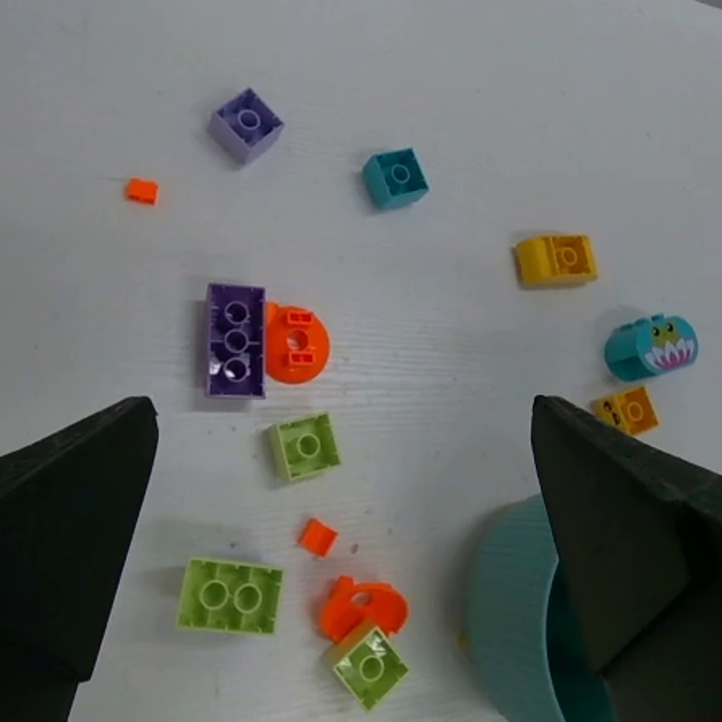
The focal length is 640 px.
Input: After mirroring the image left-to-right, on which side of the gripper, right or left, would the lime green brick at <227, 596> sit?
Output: right
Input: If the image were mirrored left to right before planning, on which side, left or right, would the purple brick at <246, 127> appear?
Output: right
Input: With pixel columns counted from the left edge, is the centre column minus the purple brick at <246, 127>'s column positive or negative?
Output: positive
